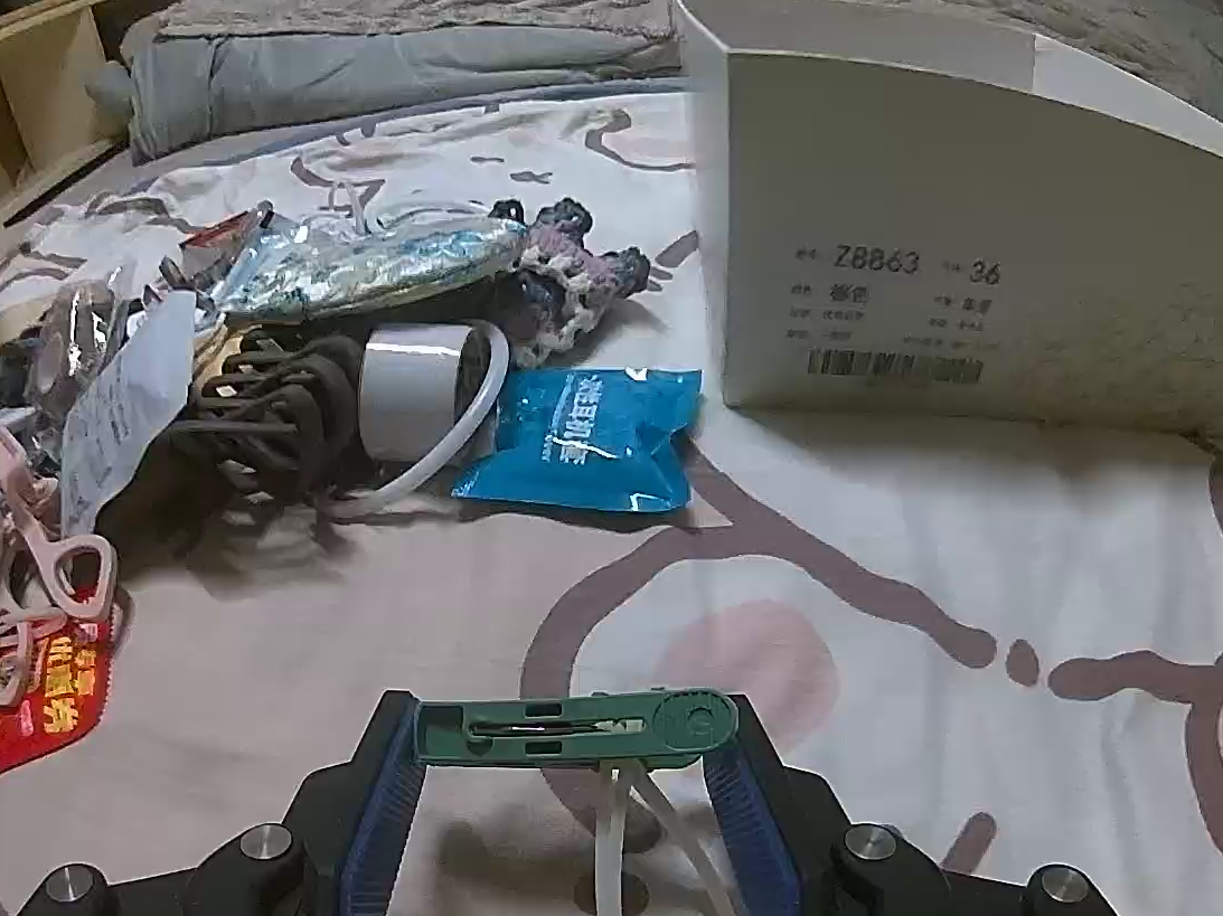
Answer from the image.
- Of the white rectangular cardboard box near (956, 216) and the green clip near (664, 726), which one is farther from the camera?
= white rectangular cardboard box
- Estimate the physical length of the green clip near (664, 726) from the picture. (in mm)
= 50
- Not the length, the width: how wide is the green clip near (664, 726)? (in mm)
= 11
